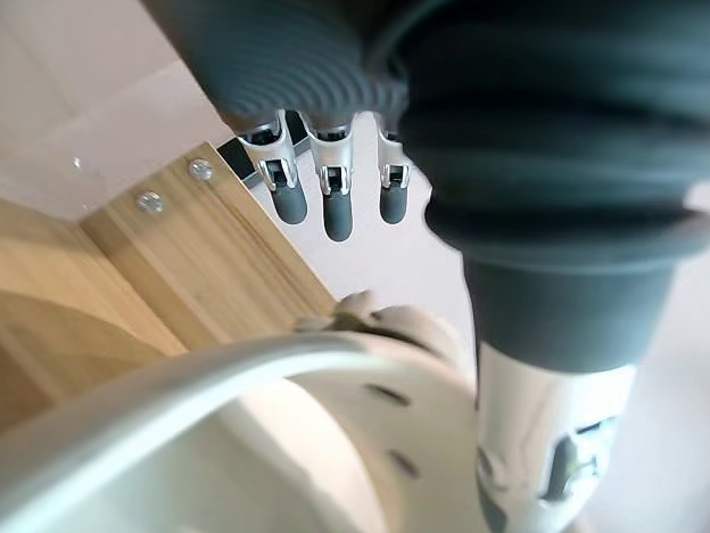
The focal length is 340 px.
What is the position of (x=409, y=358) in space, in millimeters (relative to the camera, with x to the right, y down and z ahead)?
(14, 24, 87)

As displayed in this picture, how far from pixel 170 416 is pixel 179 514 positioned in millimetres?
39

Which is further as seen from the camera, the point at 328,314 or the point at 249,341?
the point at 328,314

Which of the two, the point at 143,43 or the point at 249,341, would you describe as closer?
the point at 249,341

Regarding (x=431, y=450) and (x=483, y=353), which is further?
(x=431, y=450)

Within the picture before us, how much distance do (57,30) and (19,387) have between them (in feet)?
0.609

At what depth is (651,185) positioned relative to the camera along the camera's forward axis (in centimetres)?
4.3

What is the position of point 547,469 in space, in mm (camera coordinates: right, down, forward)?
(35, 37, 60)

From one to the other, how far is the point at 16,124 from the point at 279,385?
0.163 m

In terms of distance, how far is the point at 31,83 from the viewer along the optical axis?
0.159m

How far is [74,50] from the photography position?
6.55 inches

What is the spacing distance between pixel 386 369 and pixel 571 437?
1.62 inches

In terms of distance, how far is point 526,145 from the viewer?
0.044m

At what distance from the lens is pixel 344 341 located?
0.271 feet

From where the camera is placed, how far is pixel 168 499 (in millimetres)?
82

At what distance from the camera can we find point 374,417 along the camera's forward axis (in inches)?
4.53

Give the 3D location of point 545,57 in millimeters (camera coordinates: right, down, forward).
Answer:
(23, -25, 41)

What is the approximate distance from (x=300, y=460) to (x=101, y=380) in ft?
0.226

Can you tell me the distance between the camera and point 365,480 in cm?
13.0

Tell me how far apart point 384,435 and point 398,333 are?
48mm

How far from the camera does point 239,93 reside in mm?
74

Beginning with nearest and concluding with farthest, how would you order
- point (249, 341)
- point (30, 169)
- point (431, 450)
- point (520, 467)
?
point (520, 467) → point (249, 341) → point (431, 450) → point (30, 169)

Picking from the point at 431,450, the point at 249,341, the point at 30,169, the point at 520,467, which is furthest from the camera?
the point at 30,169
